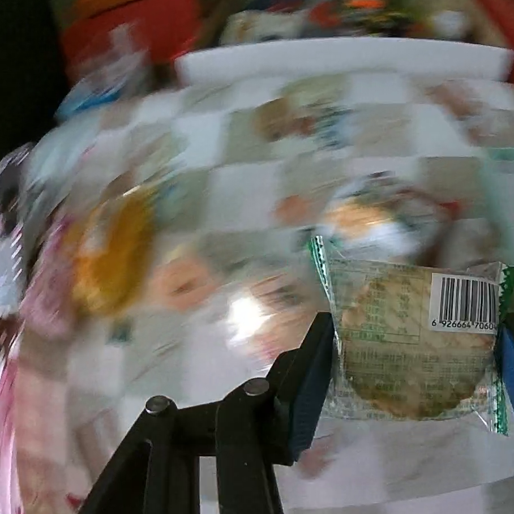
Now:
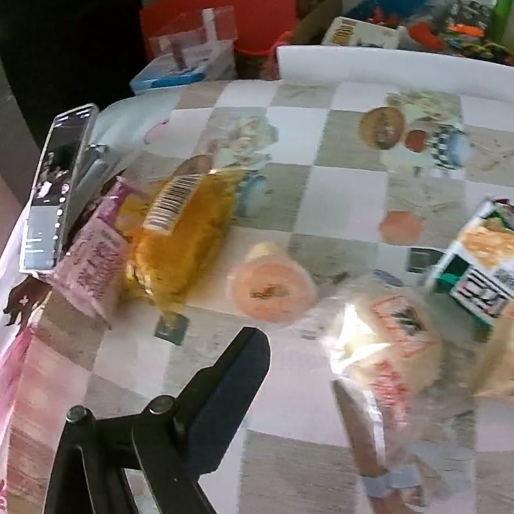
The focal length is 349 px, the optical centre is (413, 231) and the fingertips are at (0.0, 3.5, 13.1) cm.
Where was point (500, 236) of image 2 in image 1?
[369, 210]
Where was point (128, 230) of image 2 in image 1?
[75, 254]
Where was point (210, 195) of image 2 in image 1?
[133, 211]
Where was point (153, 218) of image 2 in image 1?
[91, 241]
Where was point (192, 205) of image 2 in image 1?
[119, 223]
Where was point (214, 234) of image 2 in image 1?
[142, 244]
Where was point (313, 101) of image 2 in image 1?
[214, 104]
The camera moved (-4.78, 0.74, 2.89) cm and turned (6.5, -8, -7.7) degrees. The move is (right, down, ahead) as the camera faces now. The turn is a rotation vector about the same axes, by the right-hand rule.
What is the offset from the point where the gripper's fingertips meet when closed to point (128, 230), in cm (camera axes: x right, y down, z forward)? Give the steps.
In image 1: (75, 254)
Lens distortion: too large to triangulate
Depth by eye ~ 17.6 cm
Right of the camera ~ -19.0 cm
Down from the camera ~ -0.1 cm
Offset = (right, down, depth) - fingertips = (-19.0, -0.1, 17.6) - (0.0, 3.5, 13.1) = (-19.0, -3.6, 4.5) cm
Between the fingers? no
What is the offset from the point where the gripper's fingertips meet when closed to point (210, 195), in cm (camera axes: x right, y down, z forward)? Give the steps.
In image 1: (133, 211)
Lens distortion: too large to triangulate
Depth by eye ~ 19.5 cm
Right of the camera ~ -12.9 cm
Down from the camera ~ -2.3 cm
Offset = (right, down, depth) - fingertips = (-12.9, -2.3, 19.5) - (0.0, 3.5, 13.1) = (-12.9, -5.8, 6.4) cm
Between the fingers? no
